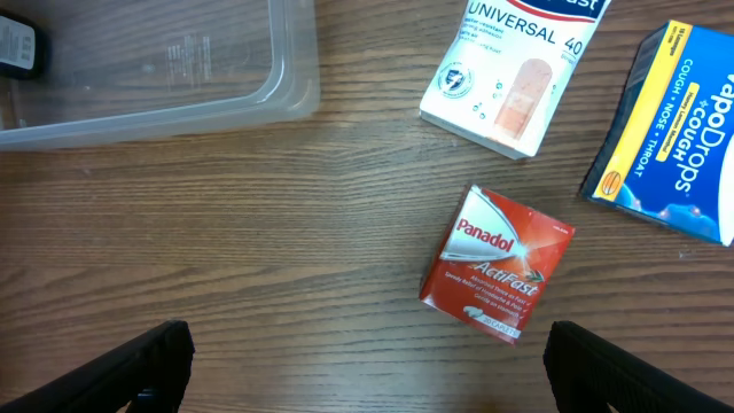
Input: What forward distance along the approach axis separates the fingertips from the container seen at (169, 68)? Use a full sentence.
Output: Counting only the direction the gripper points, the container seen at (169, 68) is ahead of the jaw tips by 25.8 cm.
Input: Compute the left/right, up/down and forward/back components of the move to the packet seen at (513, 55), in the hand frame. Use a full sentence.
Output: The arm brings its fingertips to the packet seen at (513, 55) by translating the gripper 8.8 cm to the right, 6.1 cm up and 16.6 cm forward.
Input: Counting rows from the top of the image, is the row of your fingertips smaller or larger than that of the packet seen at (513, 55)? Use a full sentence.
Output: The row number is larger for the fingertips.
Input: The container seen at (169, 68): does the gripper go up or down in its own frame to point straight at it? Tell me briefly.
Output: You'd move up.
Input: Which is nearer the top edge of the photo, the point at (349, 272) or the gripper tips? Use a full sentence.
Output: The point at (349, 272) is nearer the top of the photo than the gripper tips.
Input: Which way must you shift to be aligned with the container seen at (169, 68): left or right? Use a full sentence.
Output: Relative to my fingers, the container seen at (169, 68) is on my left.
